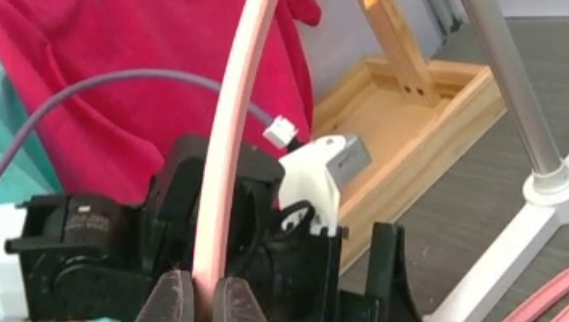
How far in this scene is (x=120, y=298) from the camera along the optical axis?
40.5 cm

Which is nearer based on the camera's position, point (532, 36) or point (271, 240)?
point (271, 240)

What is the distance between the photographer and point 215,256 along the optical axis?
0.461 ft

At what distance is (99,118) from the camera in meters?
0.570

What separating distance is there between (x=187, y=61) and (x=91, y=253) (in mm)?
315

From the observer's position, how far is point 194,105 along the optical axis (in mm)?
673

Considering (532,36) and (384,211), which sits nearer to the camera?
(384,211)

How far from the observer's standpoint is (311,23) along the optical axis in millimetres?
892

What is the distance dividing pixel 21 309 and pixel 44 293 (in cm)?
1.7

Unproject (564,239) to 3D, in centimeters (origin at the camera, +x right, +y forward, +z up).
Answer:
(23.9, 62.2, -6.8)

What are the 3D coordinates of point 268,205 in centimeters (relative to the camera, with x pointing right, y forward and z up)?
(-1.1, 43.1, -2.8)

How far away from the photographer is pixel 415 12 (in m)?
1.053

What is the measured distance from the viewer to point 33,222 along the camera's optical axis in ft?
1.333

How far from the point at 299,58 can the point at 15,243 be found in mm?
511

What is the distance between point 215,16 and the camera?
0.704 m

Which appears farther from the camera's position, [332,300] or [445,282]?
[445,282]

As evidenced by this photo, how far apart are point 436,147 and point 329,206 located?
0.318 m
